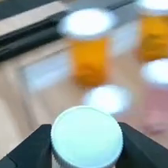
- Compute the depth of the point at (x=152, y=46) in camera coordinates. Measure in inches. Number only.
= 11.1
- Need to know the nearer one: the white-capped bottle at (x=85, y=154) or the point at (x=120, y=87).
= white-capped bottle at (x=85, y=154)
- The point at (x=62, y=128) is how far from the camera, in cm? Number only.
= 9.2
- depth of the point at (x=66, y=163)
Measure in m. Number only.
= 0.087
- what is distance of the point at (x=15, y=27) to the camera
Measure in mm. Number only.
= 632
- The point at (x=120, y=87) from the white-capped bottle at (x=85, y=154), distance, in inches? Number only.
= 7.3
